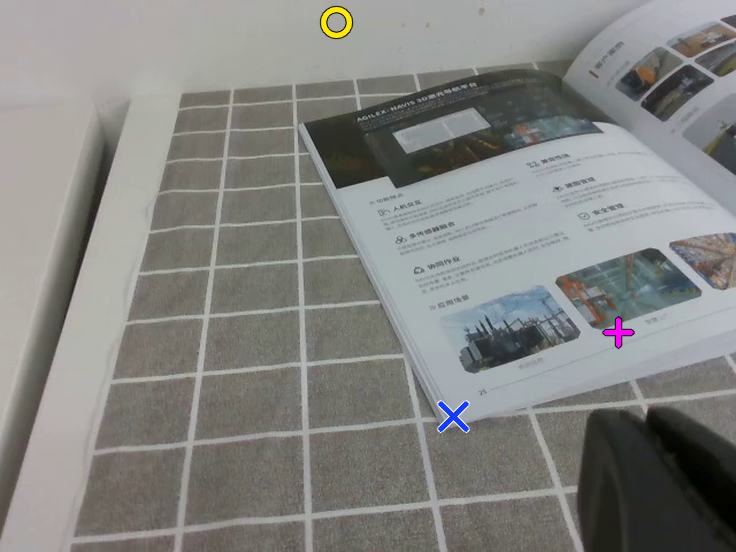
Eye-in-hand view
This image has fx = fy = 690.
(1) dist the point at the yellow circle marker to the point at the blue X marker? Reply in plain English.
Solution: Roughly 35.1 cm.
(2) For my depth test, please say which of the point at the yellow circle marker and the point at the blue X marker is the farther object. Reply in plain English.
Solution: Looks like the point at the yellow circle marker.
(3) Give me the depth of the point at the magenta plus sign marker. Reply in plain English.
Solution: Depth: 32.6 cm.
